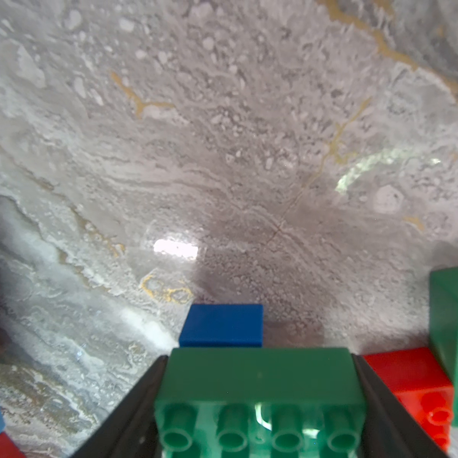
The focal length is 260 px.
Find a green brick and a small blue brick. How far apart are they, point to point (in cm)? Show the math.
Green brick: pixel (258, 391), depth ≈ 7.8 cm
Small blue brick: pixel (220, 325), depth ≈ 10.2 cm
Offset across the image ≈ 1.8 cm
Depth offset = 10.2 - 7.8 = 2.4 cm
Total distance = √(offset across the image² + depth offset²) = √(1.8² + 2.4²) = 3.0 cm
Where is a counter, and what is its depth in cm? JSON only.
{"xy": [247, 159], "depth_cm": 8.9}
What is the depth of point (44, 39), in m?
0.078
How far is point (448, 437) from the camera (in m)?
0.106
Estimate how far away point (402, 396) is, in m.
0.105
